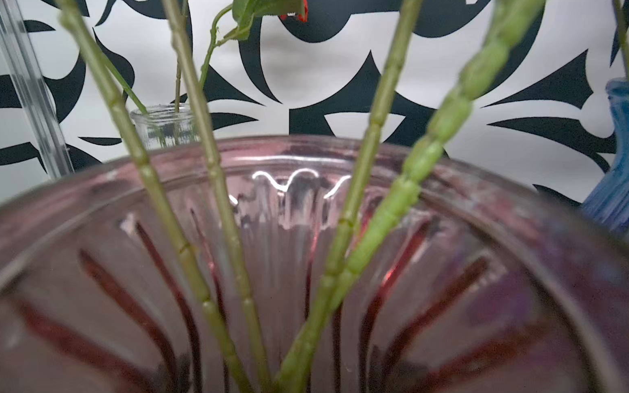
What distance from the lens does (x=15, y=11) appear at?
421mm

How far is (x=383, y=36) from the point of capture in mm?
381

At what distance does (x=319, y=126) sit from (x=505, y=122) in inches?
9.88

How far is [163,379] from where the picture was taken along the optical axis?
0.102 m

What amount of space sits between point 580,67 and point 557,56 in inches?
1.15

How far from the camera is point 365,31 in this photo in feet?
1.252

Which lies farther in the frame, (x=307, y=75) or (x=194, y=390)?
(x=307, y=75)

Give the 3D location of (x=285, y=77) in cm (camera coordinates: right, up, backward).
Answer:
(-4.7, 16.6, -41.1)

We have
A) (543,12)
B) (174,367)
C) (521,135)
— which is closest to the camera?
(174,367)

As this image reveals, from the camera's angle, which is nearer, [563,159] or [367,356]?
[367,356]

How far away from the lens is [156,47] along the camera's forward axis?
1.377ft

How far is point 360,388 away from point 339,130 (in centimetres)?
35.7

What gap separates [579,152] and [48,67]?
2.823 ft

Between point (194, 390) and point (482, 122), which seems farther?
point (482, 122)

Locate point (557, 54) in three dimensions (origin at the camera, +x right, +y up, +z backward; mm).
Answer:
(288, 160, -374)

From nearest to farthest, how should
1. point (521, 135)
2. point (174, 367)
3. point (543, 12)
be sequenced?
point (174, 367)
point (543, 12)
point (521, 135)

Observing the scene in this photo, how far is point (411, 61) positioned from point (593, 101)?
0.223 metres

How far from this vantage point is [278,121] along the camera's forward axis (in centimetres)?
43.5

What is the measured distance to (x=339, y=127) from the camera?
42.9 centimetres

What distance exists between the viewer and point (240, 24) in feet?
0.826

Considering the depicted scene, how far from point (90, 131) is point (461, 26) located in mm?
638

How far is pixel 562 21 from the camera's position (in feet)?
1.187

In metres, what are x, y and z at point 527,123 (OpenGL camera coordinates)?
(0.278, 0.090, -0.404)
